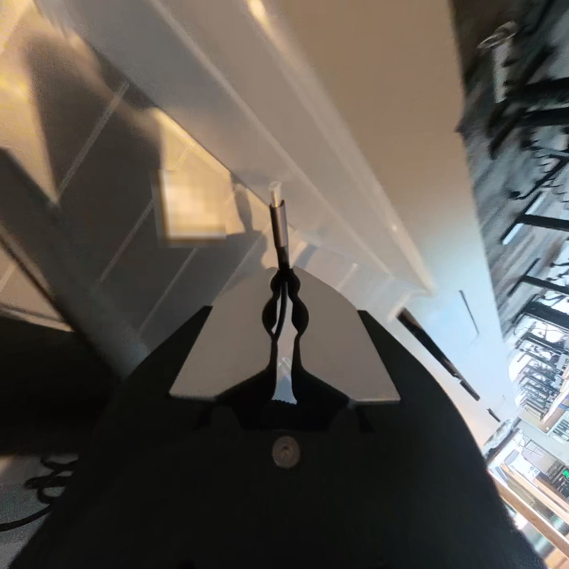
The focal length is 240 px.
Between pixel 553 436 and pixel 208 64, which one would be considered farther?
pixel 553 436

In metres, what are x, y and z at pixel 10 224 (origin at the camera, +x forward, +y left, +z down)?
(0.113, 0.129, -0.028)

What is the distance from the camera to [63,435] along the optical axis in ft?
0.548

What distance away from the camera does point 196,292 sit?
0.172m

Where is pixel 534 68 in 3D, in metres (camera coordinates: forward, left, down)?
(1.388, -1.455, -1.254)

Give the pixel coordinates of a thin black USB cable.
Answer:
[284,295]

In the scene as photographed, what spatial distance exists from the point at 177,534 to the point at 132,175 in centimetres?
14.6

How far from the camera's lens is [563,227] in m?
1.948

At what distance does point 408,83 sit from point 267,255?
0.172 meters

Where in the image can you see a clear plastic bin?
[308,172]

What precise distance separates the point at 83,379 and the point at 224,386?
6.00 inches

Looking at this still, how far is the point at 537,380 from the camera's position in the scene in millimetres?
4247

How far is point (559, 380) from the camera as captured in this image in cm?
395.9

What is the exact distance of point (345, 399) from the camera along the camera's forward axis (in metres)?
0.064

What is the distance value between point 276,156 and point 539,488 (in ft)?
24.221

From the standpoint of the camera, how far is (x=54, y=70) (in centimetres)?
9.9

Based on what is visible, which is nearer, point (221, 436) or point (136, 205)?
point (221, 436)

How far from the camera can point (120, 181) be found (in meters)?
0.125

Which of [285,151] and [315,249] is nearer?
[285,151]
